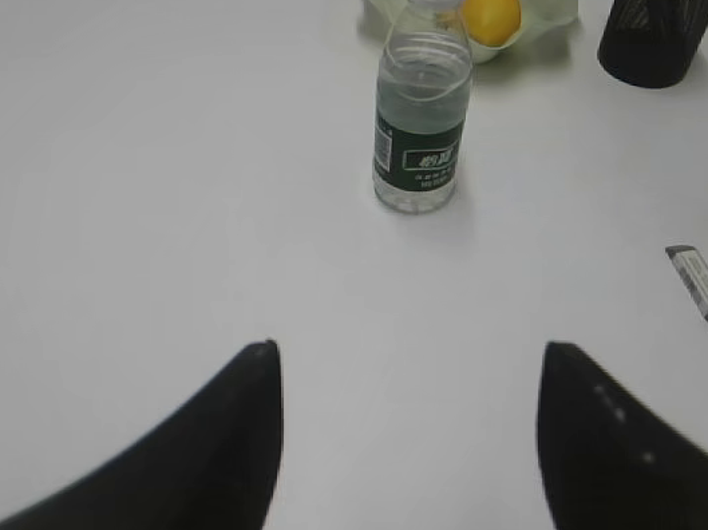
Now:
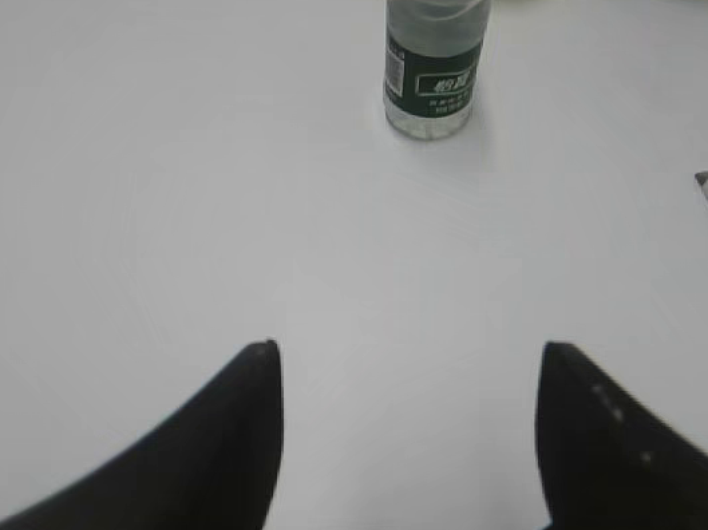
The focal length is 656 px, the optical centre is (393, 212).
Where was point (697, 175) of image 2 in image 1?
[667, 249]
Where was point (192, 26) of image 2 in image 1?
[193, 106]
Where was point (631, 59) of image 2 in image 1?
[602, 142]
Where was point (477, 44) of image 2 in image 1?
[458, 124]
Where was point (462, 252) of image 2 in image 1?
[445, 318]
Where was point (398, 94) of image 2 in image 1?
[386, 169]
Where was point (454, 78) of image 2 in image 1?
[438, 154]
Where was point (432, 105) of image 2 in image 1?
[418, 179]
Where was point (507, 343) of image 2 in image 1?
[490, 407]
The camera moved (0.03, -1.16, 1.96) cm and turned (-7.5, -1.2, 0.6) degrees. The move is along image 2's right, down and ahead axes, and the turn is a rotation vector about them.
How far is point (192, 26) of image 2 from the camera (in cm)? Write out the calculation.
In image 1: (193, 106)
Lens distortion: small
Corrected for the turn = (193, 106) rotated by (7.5, 1.2, -0.6) degrees = (201, 19)
Parallax in x = 201 - 192 = 9 px, too small to triangulate
Depth by eye ≈ 48.3 cm
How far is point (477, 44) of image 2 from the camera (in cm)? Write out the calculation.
In image 1: (458, 124)
Lens distortion: small
Corrected for the turn = (458, 124) rotated by (7.5, 1.2, -0.6) degrees = (472, 33)
Parallax in y = 33 - 44 = -11 px
Pixels from centre = 33 - 212 = -179 px
Depth = (focal length * move down - pixels from centre * move ahead) / parallax = (656 * (-1.16) - (-179) * 1.96) / (-11) = (-760.96 - (-350.84)) / (-11) = -410.12 / (-11) = 37.3 cm
